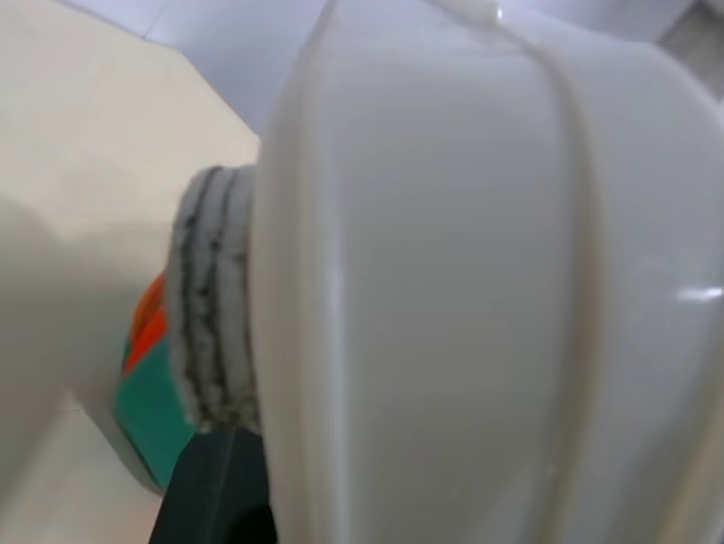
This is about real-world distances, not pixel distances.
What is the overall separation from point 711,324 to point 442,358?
3.1cm

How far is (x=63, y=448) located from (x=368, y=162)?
24.1cm

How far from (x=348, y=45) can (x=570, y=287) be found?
47 mm

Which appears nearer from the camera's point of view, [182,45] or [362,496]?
[362,496]

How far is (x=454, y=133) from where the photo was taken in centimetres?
7.1

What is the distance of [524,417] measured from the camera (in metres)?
0.064

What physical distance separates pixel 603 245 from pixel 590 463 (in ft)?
0.083

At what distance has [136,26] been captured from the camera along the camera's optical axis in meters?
0.749

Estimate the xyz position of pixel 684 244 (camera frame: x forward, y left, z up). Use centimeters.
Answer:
(6.7, -3.8, 0.3)

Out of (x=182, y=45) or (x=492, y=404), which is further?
(x=182, y=45)

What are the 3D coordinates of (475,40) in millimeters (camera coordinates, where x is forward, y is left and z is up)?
(84, -17, 34)

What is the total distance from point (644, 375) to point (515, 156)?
0.098 feet

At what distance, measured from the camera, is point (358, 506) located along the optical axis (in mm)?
63

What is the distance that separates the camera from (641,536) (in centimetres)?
6.7

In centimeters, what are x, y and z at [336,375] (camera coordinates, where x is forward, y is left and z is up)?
(6.2, 0.3, -1.1)

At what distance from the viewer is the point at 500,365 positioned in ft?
0.209

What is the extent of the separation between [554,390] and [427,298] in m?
0.018

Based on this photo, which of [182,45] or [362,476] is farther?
[182,45]

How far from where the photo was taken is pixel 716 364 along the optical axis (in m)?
0.064

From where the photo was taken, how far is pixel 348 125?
2.78 inches

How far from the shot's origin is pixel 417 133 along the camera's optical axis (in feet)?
0.233
